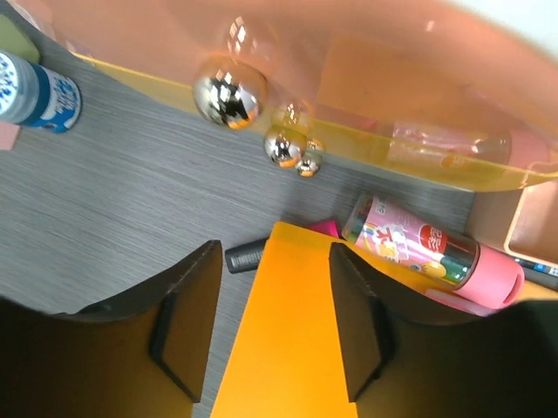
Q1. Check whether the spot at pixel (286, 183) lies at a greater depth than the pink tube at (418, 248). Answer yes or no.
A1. Yes

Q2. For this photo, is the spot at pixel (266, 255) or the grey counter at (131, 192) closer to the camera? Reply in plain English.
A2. The closer one is the spot at pixel (266, 255).

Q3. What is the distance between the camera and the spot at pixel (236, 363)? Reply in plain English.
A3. Somewhere near 27 cm.

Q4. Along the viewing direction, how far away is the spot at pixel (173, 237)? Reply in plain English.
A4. It's about 35 cm away.

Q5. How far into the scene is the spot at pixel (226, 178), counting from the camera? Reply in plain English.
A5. It's about 33 cm away.

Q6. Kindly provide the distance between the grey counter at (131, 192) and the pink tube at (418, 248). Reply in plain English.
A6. Approximately 28 cm.

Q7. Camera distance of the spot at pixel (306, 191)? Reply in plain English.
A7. That's 31 cm.

